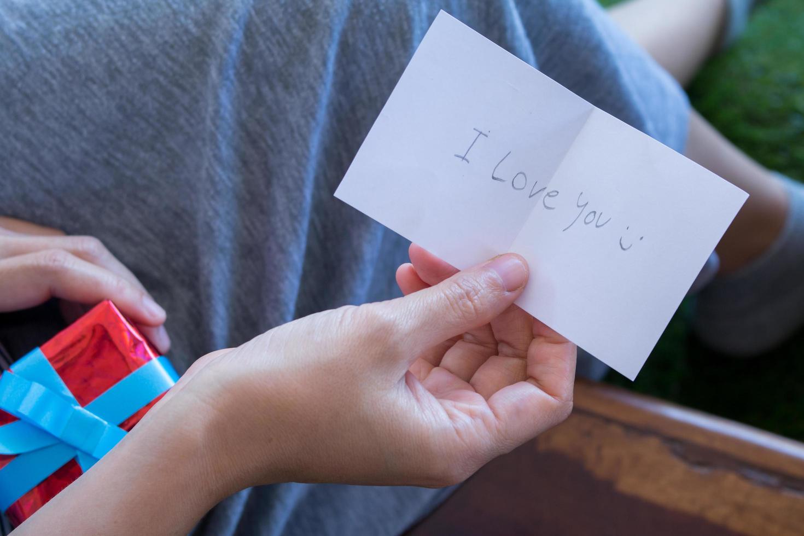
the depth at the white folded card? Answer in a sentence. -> I'd estimate 300 millimeters.
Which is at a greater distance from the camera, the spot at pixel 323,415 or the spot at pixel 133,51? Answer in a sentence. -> The spot at pixel 133,51 is more distant.
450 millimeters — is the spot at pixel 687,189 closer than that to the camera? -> yes
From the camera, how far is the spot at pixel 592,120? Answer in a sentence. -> I'd estimate 295 millimeters.
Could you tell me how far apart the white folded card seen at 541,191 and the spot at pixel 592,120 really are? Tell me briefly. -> ~36 millimeters
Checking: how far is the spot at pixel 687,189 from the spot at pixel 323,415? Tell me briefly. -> Estimated: 175 millimeters.
